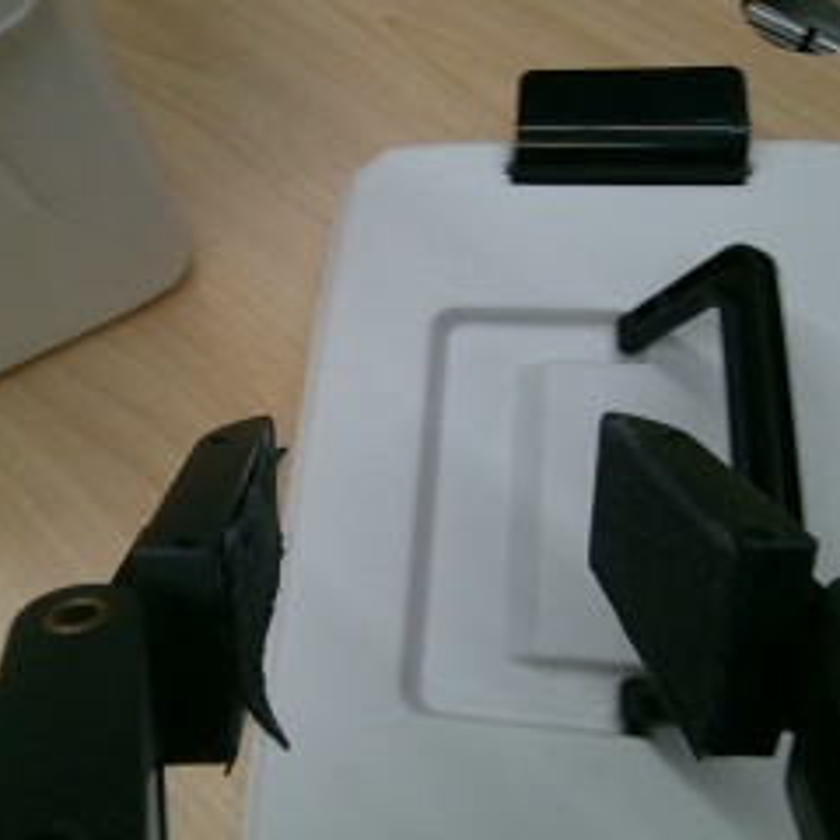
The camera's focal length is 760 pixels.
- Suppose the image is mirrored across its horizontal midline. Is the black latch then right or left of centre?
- right
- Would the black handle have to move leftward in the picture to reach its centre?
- yes
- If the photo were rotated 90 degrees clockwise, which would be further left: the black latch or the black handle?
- the black handle
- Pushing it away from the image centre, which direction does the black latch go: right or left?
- right
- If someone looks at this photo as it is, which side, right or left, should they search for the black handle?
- right
